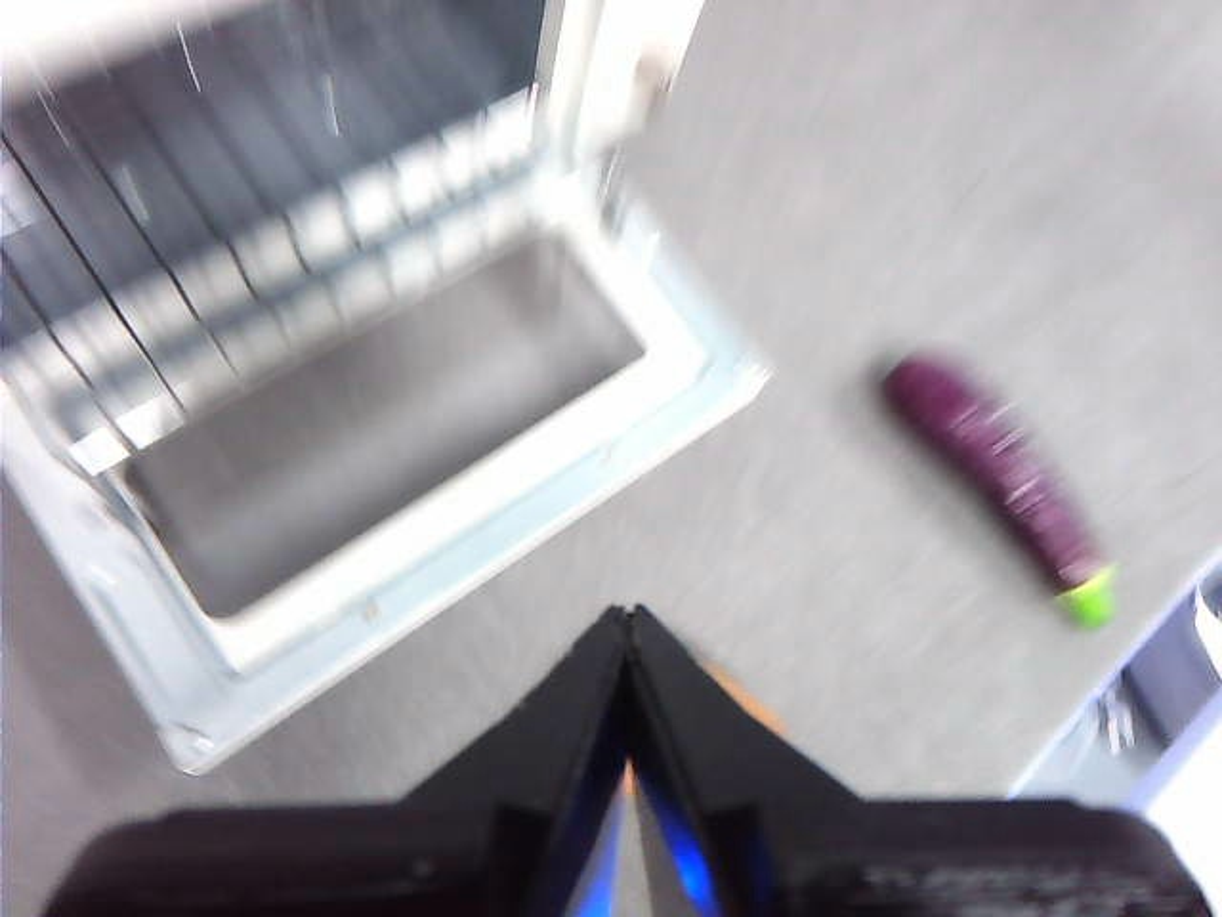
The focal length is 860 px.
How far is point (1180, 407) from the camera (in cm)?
52.2
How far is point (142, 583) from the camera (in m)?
0.34
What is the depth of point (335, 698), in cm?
39.1
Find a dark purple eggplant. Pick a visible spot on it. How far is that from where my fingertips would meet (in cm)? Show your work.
Where the fingertips would meet: at (632, 667), depth ≈ 12.3 cm
Dark purple eggplant: at (993, 480), depth ≈ 45.5 cm
Ahead = object depth - fingertip depth = 45.5 - 12.3 = 33.2 cm
Right of the fingertips ≈ 19.2 cm
Down from the fingertips ≈ -1.9 cm
Distance = √(ahead² + right² + down²) = √(33.2² + 19.2² + (-1.9)²) = 38.4 cm
